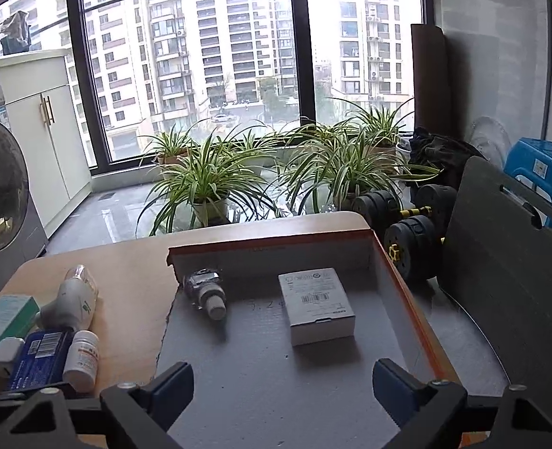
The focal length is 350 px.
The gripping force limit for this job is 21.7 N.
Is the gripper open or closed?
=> It is open.
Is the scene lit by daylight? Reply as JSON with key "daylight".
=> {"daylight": true}
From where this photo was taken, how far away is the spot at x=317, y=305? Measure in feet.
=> 1.0
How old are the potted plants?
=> The photo can't show how old the plants are.
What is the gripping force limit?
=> The gripping force limit is 21.7 N.
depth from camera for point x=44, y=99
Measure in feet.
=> 4.4
